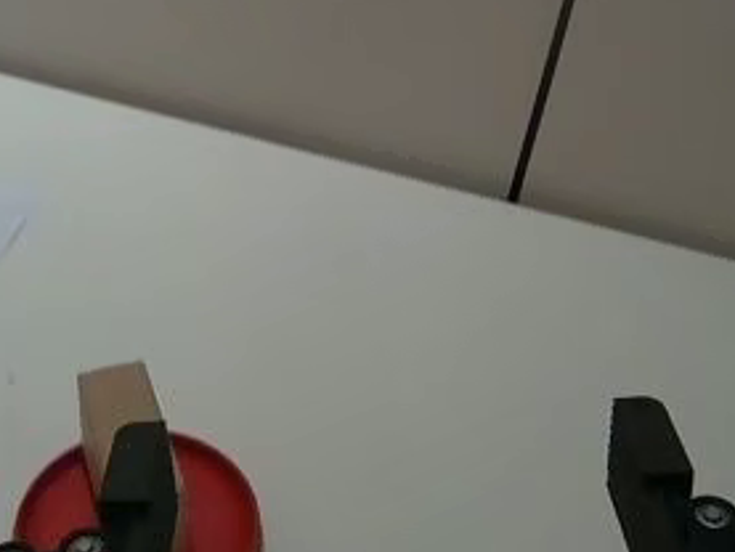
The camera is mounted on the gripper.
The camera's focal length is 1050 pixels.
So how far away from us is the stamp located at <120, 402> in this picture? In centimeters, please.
I'd say 29.1cm.
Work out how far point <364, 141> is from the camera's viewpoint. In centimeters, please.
48.6cm or so.
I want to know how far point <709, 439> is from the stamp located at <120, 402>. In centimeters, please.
Estimated: 21.7cm.
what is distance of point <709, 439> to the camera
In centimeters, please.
The camera is 38.8cm from point <709, 439>.
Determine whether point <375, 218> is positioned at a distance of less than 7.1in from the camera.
no
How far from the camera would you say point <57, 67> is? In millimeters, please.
Somewhere near 491mm.
